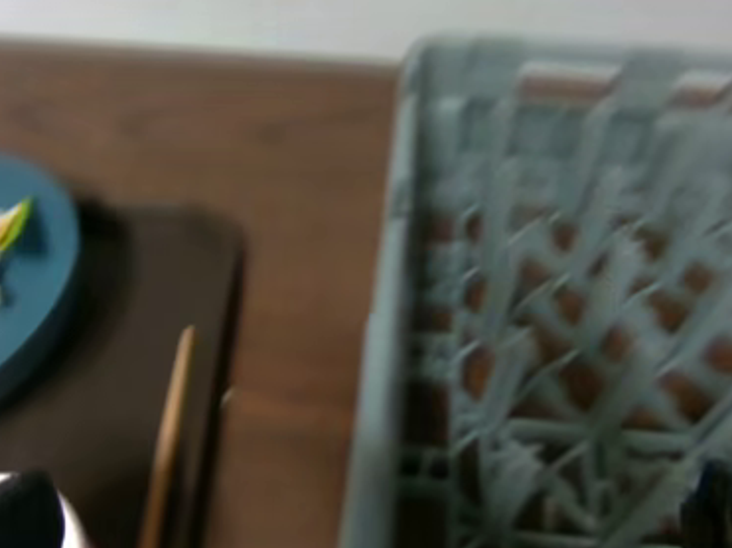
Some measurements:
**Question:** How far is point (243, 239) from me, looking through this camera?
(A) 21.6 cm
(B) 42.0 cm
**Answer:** B

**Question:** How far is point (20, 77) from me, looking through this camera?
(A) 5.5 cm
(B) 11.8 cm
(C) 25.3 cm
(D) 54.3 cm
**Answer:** D

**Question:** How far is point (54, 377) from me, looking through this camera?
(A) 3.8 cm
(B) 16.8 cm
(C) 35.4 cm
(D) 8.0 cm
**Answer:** C

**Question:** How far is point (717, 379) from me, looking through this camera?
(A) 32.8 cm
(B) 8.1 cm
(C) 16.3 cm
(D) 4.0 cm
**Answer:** A

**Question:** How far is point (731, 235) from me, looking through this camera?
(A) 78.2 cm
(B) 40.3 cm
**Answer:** B

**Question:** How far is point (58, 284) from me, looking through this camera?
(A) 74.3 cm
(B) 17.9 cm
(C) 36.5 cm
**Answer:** C

